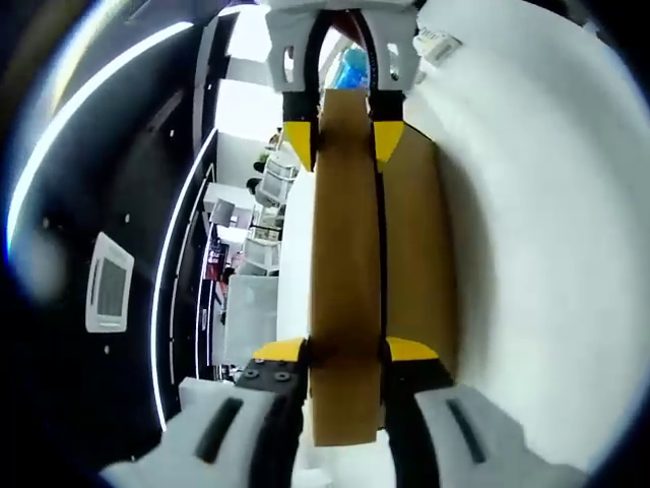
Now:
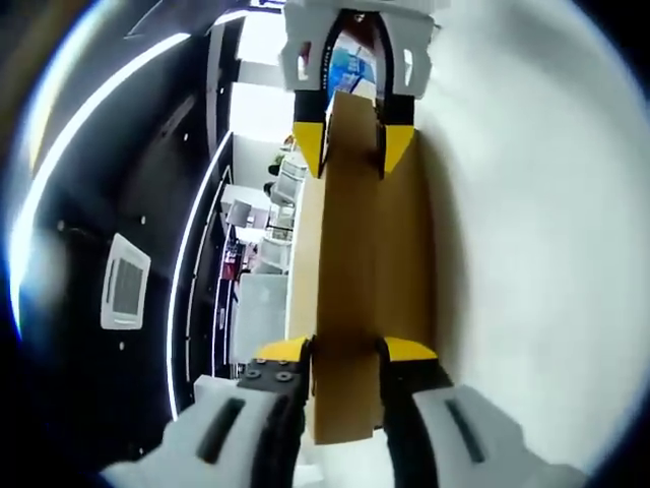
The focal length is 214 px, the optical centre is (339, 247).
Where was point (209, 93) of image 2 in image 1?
[197, 88]
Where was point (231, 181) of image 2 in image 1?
[214, 179]
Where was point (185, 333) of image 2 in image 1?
[168, 335]
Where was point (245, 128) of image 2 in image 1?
[230, 125]
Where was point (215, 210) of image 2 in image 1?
[198, 209]
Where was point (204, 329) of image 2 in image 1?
[187, 331]
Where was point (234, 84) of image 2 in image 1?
[221, 81]
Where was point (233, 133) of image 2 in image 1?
[218, 131]
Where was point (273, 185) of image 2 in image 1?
[259, 183]
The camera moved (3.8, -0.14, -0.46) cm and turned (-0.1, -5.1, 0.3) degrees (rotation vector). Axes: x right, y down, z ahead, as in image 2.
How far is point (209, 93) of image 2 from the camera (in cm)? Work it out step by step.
Same point in image 1: (197, 88)
Lens distortion: too large to triangulate
Estimated depth ~ 283.2 cm
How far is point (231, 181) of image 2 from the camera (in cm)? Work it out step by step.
Same point in image 1: (214, 179)
Lens distortion: too large to triangulate
Estimated depth ~ 566.8 cm
